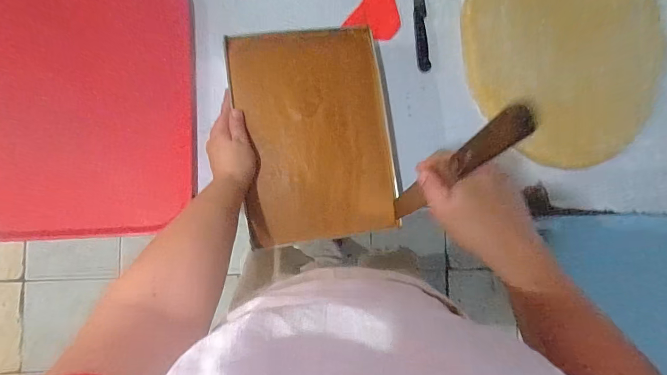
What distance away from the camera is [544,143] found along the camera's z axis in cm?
71.5

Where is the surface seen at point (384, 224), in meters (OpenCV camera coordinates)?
(0.080, 0.059, 0.572)

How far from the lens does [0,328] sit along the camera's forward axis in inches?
46.35

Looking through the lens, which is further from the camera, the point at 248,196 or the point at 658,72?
the point at 658,72

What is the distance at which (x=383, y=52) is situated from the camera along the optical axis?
2.230ft

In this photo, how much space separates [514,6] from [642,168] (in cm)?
43.2

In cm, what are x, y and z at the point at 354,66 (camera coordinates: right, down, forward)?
(3.3, -19.3, 57.5)

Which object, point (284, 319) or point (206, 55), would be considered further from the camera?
point (206, 55)

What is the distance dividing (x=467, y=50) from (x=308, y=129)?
364mm

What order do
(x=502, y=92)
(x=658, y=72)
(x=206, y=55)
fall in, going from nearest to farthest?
1. (x=206, y=55)
2. (x=502, y=92)
3. (x=658, y=72)

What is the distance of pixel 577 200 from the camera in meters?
0.734

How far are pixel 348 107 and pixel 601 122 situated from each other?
1.748ft

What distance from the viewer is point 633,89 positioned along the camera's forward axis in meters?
0.750

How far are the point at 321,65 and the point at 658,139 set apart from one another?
73.1cm

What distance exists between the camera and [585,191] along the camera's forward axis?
0.733m

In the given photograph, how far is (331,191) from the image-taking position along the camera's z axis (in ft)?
1.831

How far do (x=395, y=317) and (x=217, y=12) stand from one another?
2.013ft

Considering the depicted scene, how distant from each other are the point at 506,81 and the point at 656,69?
36.3 centimetres

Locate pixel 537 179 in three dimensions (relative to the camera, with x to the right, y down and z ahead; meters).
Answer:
(0.406, -0.015, 0.730)

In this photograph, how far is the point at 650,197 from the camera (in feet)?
2.521

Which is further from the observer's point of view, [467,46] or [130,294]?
[467,46]

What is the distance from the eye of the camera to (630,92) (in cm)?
74.7

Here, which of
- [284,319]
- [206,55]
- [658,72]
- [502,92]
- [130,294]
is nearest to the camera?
[284,319]
